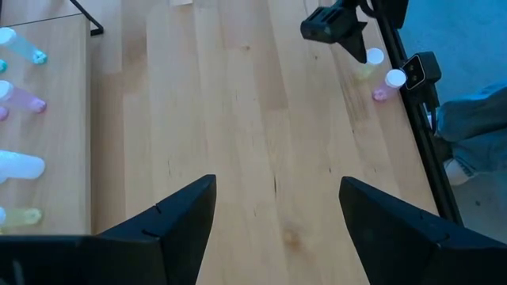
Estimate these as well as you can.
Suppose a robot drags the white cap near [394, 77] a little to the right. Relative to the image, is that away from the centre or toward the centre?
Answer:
away from the centre
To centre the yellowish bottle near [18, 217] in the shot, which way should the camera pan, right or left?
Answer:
left
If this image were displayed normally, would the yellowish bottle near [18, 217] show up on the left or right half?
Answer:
left
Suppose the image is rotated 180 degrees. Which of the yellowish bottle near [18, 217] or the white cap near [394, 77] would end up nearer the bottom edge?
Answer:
the white cap
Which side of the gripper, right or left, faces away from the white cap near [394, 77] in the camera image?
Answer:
left
